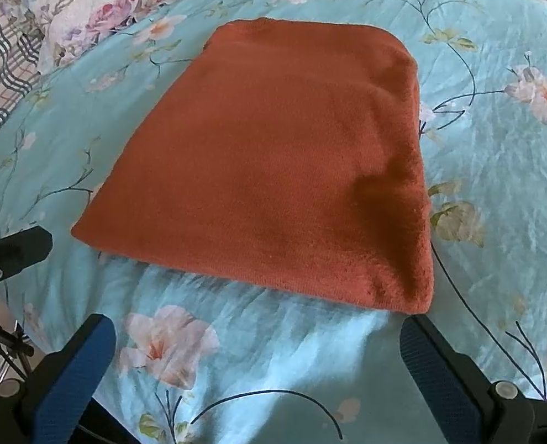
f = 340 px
<question>Tell me the distance between pixel 450,375 and pixel 75,183.
(1) 33.3 centimeters (2) 70.6 centimeters</question>
<answer>(1) 33.3 centimeters</answer>
<question>What's the camera depth reading for pixel 313,440?
(1) 14.6 centimeters (2) 25.2 centimeters</question>
<answer>(1) 14.6 centimeters</answer>
<question>Pixel 283,333 or pixel 199,48, which one's closer?
(1) pixel 283,333 (2) pixel 199,48</question>
<answer>(1) pixel 283,333</answer>
<question>how much farther is pixel 168,209 compared to pixel 450,375
(1) 12.5 centimeters (2) 25.0 centimeters</question>
<answer>(1) 12.5 centimeters</answer>
<question>So how far is pixel 168,209 from pixel 446,246?
(1) 17.7 centimeters (2) 34.1 centimeters (3) 9.2 centimeters</question>
<answer>(1) 17.7 centimeters</answer>
<question>Along the viewing direction, how far away is pixel 75,183?
(1) 19.5 centimeters (2) 29.2 centimeters (3) 13.0 centimeters (4) 8.7 centimeters</question>
<answer>(2) 29.2 centimeters</answer>
